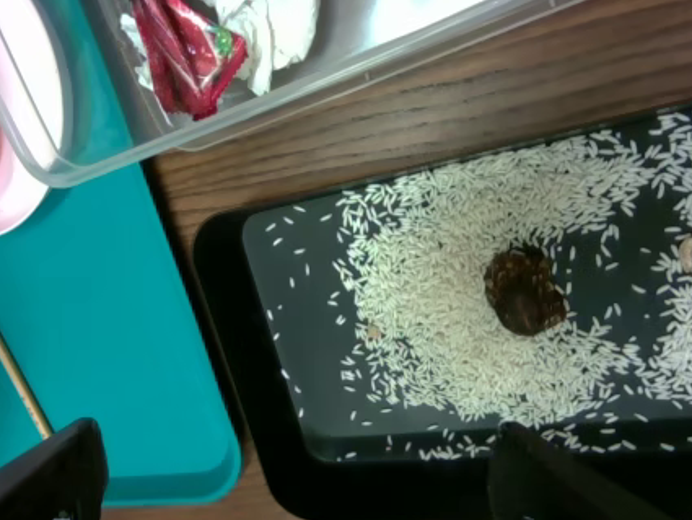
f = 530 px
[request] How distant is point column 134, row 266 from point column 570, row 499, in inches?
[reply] Best guess: 12.1 inches.
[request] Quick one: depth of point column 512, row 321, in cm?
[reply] Maybe 26.1 centimetres.
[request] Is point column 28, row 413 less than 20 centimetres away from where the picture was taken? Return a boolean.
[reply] False
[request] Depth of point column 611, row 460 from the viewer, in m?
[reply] Point column 611, row 460 sits about 0.293 metres away.
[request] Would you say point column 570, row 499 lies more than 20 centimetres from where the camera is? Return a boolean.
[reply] False
